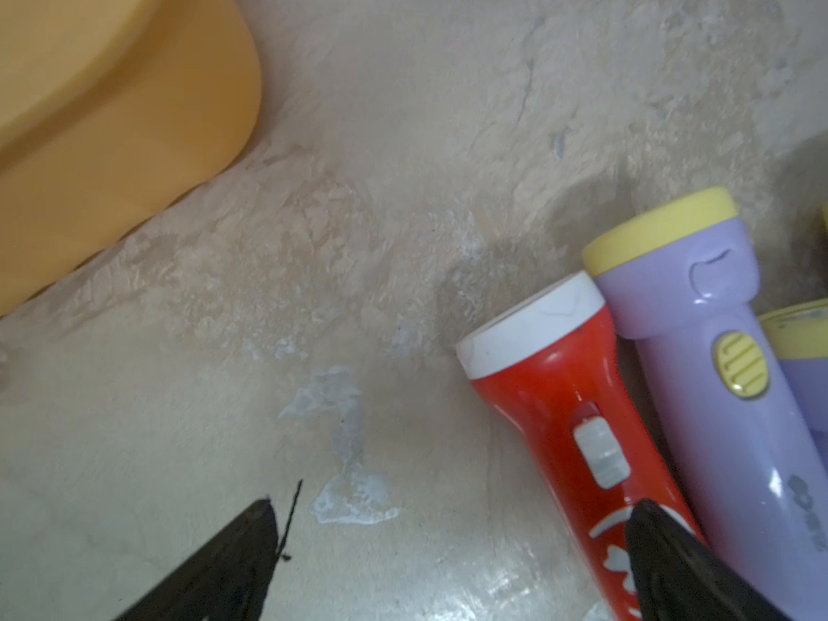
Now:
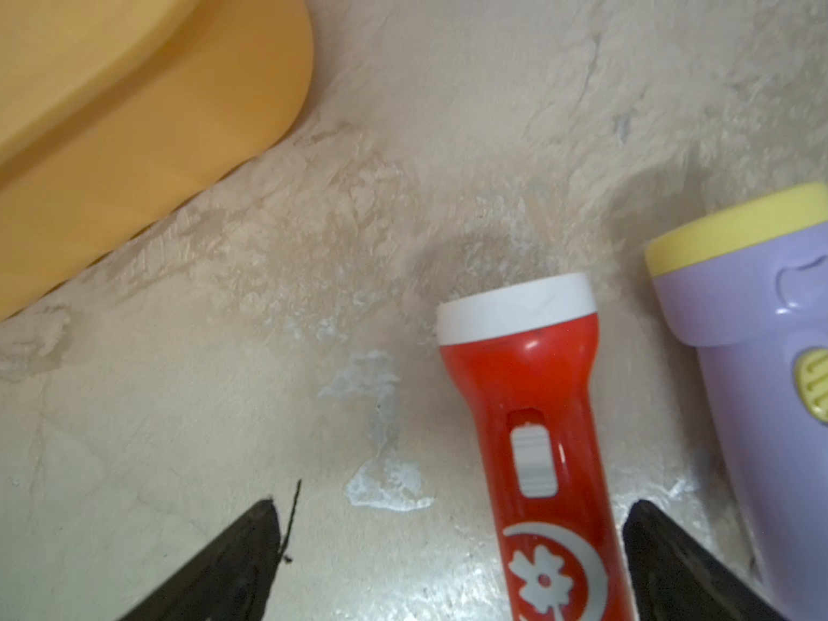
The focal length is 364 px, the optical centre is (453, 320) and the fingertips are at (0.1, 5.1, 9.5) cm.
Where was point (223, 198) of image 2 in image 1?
[174, 224]
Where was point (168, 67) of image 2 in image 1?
[115, 93]
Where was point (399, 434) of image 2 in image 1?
[364, 447]
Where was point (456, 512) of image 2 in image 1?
[424, 519]
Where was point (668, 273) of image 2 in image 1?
[603, 273]
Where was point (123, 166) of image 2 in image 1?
[65, 195]
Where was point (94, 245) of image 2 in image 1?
[33, 278]
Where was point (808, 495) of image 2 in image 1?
[735, 464]
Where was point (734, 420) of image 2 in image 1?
[670, 403]
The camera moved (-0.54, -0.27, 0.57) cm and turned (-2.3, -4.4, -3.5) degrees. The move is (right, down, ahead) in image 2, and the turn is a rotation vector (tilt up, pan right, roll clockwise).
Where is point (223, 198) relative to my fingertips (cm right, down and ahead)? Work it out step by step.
In image 1: (174, 224)
Lens distortion: small
Without the rotation = (174, 224) rotated by (2.3, 4.4, 3.5) degrees = (219, 198)
Disparity in x = 219 - 223 = -4 px, too small to triangulate
Depth by eye ~ 15.5 cm
Right of the camera ~ -9.8 cm
Down from the camera ~ -4.8 cm
From the fingertips = (right, down, depth) - fingertips = (-9.8, -4.8, 15.5) - (0.1, 5.1, 9.5) = (-9.9, -9.9, 6.0) cm
Is that point where the fingertips would close? no
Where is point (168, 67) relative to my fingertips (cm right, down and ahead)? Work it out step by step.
In image 1: (115, 93)
Lens distortion: small
Without the rotation = (115, 93) rotated by (2.3, 4.4, 3.5) degrees = (170, 69)
Disparity in x = 170 - 168 = 2 px, too small to triangulate
Depth by eye ~ 9.3 cm
Right of the camera ~ -7.3 cm
Down from the camera ~ -6.0 cm
From the fingertips = (right, down, depth) - fingertips = (-7.3, -6.0, 9.3) - (0.1, 5.1, 9.5) = (-7.4, -11.1, -0.2) cm
Is that point where the fingertips would close? no
